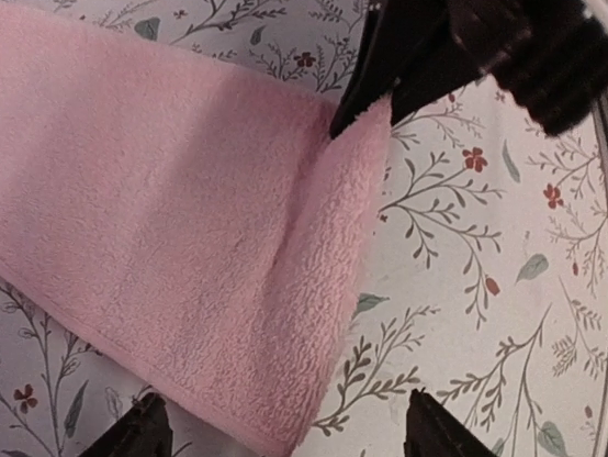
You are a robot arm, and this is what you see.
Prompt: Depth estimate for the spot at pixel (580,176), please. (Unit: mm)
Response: around 219 millimeters

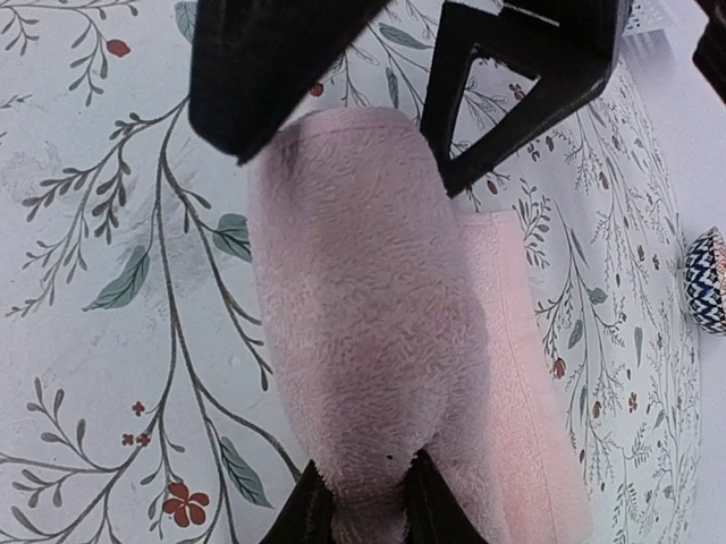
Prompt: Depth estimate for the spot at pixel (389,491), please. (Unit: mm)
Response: around 74 millimeters

